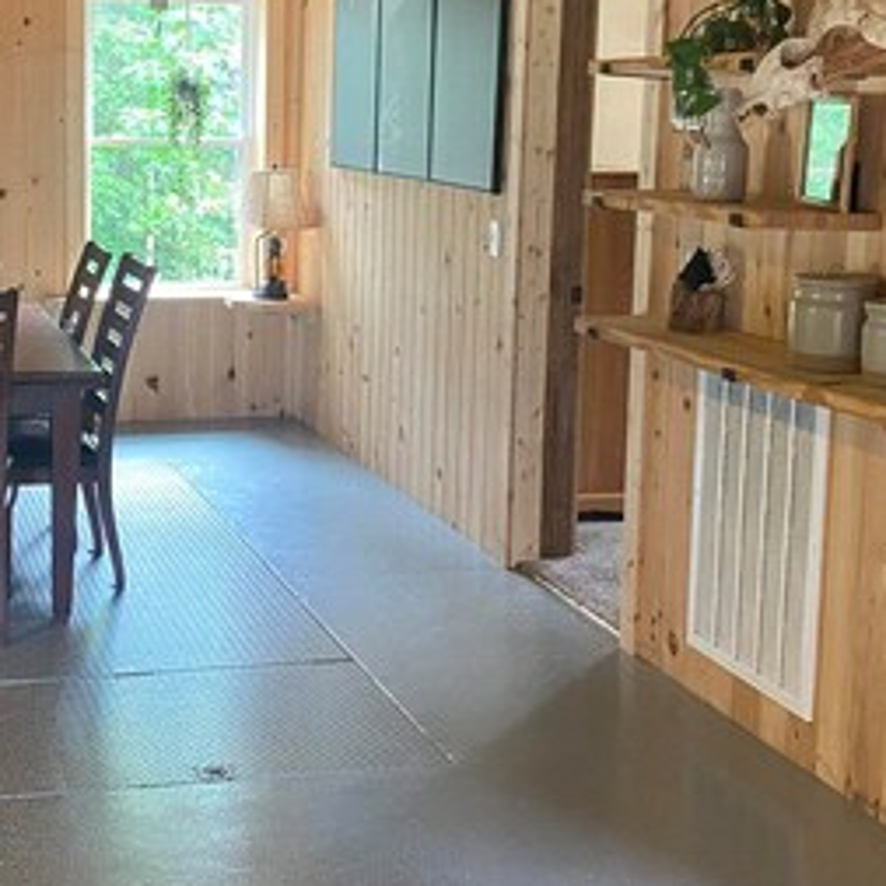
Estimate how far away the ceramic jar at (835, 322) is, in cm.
324.4
